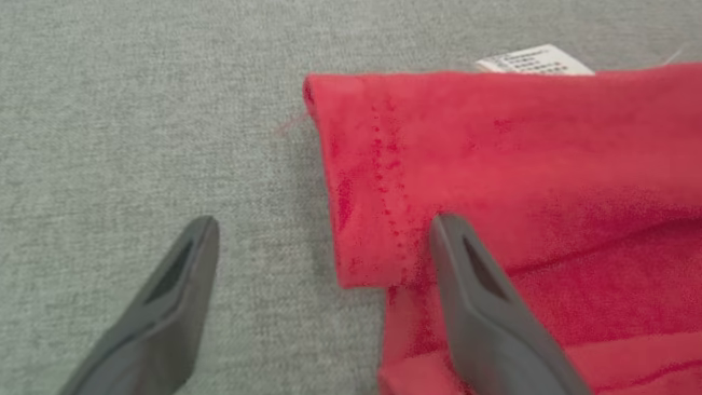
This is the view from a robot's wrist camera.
camera to point (692, 359) distance pls
[mm] Format: JSON

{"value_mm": 103}

Is point (195, 278) nearer the camera than point (638, 87) is? Format: JSON

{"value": true}

farther from camera: point (340, 71) or point (201, 249)? Format: JSON

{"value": "point (340, 71)"}

